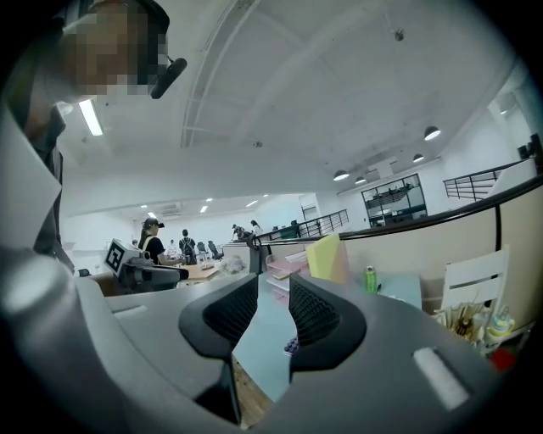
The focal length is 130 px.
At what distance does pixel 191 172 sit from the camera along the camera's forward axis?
8.703 feet

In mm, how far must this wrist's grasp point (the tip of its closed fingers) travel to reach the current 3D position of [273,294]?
831

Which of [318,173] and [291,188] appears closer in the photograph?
[291,188]

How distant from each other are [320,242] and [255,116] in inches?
119.13

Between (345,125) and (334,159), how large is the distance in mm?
2068

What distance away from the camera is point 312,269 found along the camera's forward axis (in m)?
0.510

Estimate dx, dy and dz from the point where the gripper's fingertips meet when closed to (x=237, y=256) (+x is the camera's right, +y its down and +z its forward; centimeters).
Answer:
(-24.1, 25.6, 73.7)

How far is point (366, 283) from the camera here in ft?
1.567

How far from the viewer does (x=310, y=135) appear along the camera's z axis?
3.484 m

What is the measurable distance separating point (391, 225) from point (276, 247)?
3.457 ft

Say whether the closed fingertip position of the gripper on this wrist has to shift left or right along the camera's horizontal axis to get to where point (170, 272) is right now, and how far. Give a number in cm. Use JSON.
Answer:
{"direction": "left", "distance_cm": 19.5}

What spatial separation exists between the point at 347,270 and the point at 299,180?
4373 mm

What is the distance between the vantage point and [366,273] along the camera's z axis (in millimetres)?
488

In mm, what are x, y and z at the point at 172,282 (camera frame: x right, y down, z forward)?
(-195, 138, 193)

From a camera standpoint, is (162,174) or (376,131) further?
(376,131)

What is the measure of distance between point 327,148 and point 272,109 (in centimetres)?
271.9

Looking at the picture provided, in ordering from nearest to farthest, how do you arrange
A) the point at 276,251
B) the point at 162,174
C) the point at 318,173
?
the point at 276,251 → the point at 162,174 → the point at 318,173

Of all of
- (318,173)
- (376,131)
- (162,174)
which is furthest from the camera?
(318,173)

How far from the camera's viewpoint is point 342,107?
8.150 feet

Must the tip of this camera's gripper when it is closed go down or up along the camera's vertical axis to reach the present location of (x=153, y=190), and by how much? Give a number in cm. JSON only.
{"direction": "up", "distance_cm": 51.9}

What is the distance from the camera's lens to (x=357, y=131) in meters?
3.405

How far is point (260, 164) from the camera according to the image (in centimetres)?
370.4

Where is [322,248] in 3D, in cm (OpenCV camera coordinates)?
(22.1, 16.3, 53.3)

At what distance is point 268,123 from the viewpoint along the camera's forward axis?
2829mm

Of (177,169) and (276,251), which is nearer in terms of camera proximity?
(276,251)

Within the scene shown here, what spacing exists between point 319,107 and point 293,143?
142.3 cm

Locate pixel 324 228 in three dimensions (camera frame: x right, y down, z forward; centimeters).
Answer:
(248.4, 79.5, 588.9)
